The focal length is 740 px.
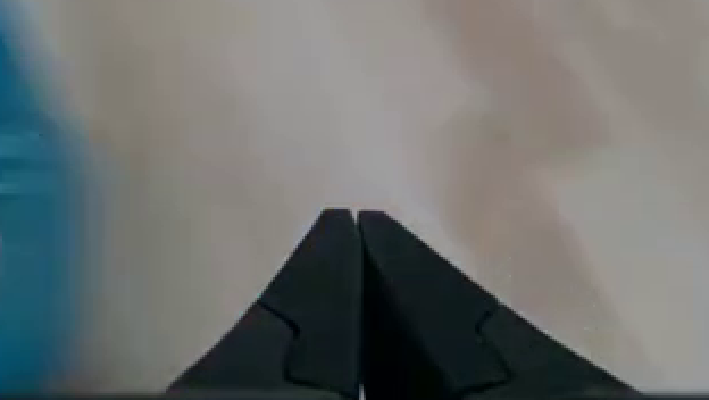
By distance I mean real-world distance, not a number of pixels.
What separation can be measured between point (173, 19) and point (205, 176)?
9.8 centimetres

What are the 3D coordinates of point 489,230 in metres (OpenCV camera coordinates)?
(0.060, 0.013, 0.342)

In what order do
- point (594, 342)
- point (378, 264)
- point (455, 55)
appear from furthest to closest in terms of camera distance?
point (455, 55) → point (594, 342) → point (378, 264)

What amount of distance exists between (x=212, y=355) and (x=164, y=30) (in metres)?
0.354

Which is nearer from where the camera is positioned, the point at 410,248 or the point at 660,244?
the point at 410,248

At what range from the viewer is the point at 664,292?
329 millimetres

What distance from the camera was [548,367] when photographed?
6.7cm

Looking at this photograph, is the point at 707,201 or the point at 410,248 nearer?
the point at 410,248

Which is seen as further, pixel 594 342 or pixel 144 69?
pixel 144 69

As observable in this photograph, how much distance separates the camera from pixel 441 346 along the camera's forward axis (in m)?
0.070

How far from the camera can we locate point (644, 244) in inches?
13.26

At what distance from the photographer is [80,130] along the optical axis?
37.1 cm

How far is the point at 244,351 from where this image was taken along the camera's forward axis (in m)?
0.066

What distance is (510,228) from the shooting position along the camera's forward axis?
13.48 inches

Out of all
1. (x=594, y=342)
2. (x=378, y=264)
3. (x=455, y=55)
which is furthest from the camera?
(x=455, y=55)

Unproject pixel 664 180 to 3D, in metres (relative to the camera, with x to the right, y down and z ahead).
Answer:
(0.139, -0.010, 0.347)

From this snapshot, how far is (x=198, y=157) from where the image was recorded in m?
0.363

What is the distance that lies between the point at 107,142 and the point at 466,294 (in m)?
0.322

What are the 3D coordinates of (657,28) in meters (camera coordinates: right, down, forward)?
(0.151, -0.087, 0.376)

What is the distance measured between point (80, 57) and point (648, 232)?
0.973 ft

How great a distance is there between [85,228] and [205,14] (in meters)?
0.132

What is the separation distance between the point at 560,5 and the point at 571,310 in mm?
158

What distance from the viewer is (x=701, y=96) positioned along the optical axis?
36.1 cm
